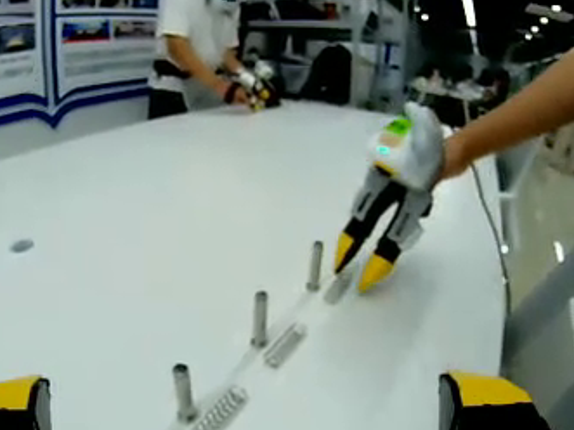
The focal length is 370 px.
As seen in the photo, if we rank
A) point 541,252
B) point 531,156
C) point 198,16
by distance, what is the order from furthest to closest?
1. point 541,252
2. point 198,16
3. point 531,156

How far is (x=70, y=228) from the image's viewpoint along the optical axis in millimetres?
496

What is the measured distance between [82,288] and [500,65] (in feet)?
18.44

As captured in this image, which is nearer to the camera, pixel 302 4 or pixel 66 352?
pixel 66 352

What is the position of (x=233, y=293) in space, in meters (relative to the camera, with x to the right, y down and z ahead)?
(-0.058, 0.088, 0.398)

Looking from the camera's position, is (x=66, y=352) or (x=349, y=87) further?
(x=349, y=87)

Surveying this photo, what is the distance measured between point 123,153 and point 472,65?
518.2 cm

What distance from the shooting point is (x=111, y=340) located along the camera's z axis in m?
0.31

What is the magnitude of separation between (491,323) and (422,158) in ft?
0.69

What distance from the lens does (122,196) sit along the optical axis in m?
0.62

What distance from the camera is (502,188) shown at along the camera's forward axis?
108.9 cm

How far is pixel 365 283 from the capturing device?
1.294ft

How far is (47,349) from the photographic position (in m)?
0.28

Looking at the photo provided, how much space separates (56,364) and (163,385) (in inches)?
4.14

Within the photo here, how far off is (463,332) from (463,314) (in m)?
0.03

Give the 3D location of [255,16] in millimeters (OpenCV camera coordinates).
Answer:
(-189, -1430, 2370)

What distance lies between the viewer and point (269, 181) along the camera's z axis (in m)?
0.73

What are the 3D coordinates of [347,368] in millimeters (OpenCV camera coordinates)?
(58, 138, 309)

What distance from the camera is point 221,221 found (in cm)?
55.6

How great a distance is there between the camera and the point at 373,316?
0.38 m

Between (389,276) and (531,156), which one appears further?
(531,156)

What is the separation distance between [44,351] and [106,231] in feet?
0.82

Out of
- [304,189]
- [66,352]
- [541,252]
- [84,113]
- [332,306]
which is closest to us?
[66,352]
